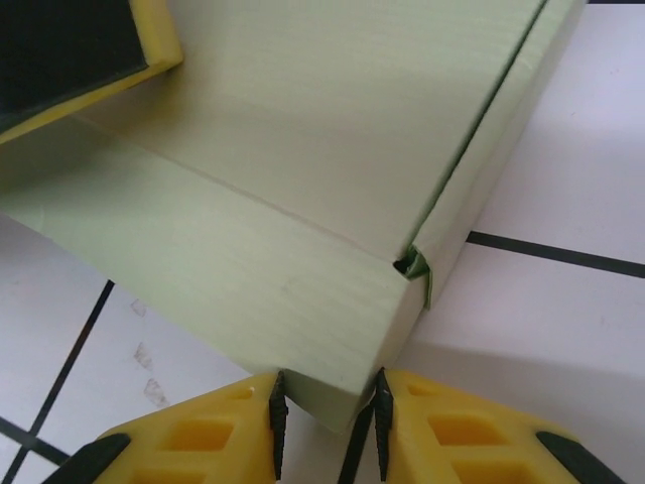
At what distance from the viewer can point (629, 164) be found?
11.5 centimetres

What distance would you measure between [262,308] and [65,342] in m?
0.09

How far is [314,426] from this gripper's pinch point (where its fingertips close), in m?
0.02

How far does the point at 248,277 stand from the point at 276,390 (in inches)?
1.11

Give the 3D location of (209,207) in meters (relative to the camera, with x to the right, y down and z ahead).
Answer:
(-0.029, -0.010, 0.100)

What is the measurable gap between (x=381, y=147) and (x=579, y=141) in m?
0.07

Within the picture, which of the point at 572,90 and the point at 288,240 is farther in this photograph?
the point at 572,90

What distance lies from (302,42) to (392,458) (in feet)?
0.34

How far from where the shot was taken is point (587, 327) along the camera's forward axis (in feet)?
0.33

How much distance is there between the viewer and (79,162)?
0.12 m

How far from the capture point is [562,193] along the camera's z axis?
11.7cm

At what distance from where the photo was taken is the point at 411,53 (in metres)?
0.10

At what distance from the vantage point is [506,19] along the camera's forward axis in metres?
0.10

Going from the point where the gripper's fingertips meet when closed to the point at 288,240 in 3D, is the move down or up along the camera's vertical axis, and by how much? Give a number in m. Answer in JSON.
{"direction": "up", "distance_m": 0.036}

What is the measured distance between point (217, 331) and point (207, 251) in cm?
2.0

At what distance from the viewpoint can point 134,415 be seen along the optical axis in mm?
120

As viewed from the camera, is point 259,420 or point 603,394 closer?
point 259,420

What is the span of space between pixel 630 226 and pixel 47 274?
0.20m

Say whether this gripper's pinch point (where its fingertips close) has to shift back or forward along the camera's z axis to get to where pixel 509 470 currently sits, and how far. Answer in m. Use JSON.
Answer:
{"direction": "back", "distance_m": 0.036}

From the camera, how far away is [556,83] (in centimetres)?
13.1

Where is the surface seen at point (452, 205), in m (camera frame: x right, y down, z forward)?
(0.029, -0.009, 0.088)

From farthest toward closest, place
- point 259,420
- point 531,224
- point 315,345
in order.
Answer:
point 531,224 → point 315,345 → point 259,420

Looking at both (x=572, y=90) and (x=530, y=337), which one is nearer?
(x=530, y=337)

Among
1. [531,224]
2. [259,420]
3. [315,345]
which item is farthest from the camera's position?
[531,224]

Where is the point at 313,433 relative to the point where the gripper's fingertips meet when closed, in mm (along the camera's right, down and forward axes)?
(-4, 16, 14)

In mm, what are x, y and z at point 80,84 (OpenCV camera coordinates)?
(-48, -32, 78)

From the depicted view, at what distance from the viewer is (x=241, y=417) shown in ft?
0.23
